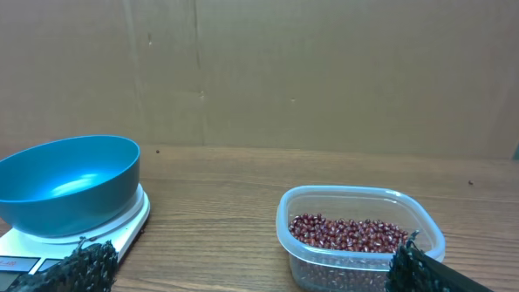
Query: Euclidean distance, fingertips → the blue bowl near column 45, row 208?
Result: roughly 11 inches
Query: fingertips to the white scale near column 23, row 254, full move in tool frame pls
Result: left 10 inches, down 6 inches, forward 6 inches
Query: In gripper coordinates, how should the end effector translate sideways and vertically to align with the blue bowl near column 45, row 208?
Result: left 8 inches, down 4 inches
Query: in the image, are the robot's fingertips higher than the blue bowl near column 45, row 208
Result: no
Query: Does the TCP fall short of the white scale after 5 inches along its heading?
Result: yes
